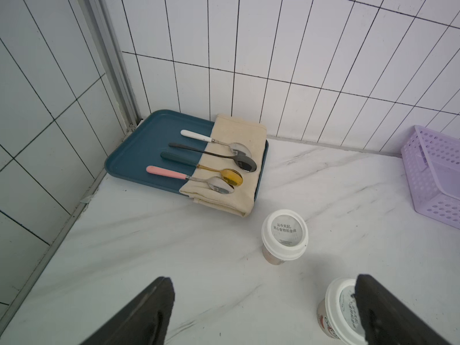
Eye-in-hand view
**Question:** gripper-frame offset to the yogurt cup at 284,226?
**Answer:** right: 4.2 centimeters, down: 11.6 centimeters, forward: 16.9 centimeters

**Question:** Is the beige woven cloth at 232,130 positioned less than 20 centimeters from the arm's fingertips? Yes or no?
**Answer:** no

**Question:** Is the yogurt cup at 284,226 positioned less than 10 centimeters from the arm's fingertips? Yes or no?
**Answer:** no

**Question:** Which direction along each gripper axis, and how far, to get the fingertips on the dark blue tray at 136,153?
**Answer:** left: 26.1 centimeters, down: 6.7 centimeters, forward: 33.0 centimeters

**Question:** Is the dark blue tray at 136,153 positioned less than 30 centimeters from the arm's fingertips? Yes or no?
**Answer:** no

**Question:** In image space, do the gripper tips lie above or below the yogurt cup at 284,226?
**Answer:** below

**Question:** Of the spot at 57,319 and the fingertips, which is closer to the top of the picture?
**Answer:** the fingertips

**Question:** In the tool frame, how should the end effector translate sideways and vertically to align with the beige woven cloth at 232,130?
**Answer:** left: 6.1 centimeters, down: 4.1 centimeters

